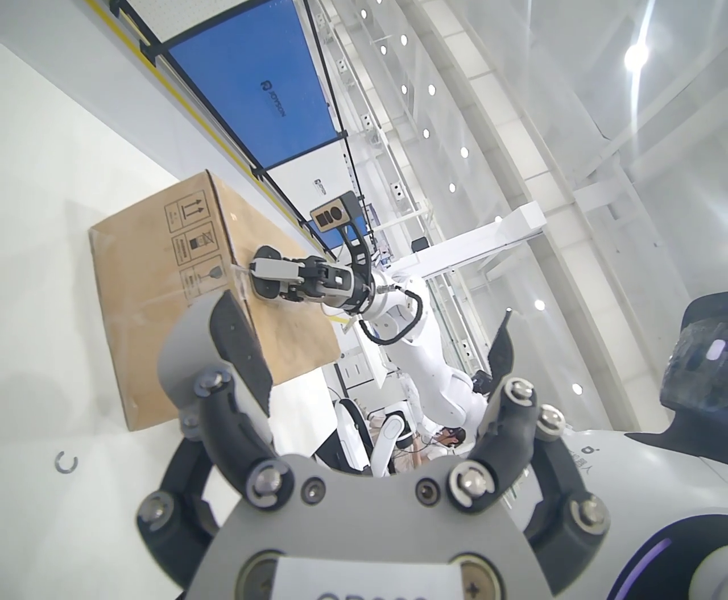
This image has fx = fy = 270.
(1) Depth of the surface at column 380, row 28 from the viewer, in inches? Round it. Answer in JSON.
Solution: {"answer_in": 219}
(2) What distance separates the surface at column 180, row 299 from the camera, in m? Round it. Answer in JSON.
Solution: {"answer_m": 0.27}
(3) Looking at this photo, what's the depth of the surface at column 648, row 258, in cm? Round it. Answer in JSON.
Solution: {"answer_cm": 371}
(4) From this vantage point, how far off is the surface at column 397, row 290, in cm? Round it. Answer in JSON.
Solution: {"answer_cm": 40}
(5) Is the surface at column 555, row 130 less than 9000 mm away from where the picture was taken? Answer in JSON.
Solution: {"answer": true}
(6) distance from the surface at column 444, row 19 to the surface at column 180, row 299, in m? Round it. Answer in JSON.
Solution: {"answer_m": 6.92}
